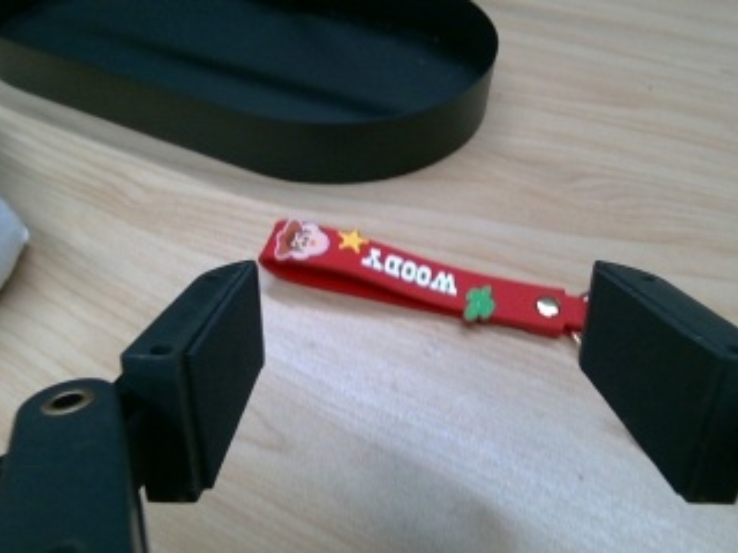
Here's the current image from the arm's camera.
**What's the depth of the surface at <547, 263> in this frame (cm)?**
about 18.2 centimetres

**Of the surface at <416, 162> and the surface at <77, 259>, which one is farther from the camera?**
the surface at <416, 162>

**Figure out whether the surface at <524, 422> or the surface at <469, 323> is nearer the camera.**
the surface at <524, 422>

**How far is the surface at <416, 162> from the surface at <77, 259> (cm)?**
about 13.6 centimetres

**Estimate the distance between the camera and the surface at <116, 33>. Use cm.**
about 29.5 centimetres

